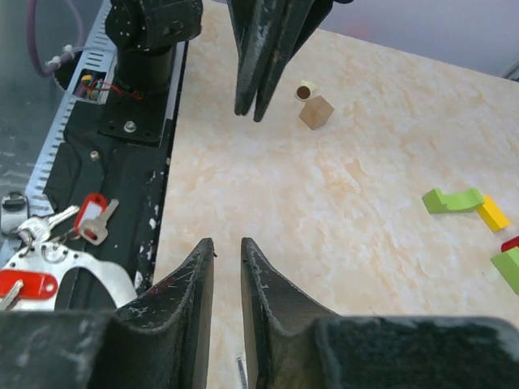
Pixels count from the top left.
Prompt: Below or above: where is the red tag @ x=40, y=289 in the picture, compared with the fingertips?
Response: below

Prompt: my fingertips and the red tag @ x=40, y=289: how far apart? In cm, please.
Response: 21.9 centimetres

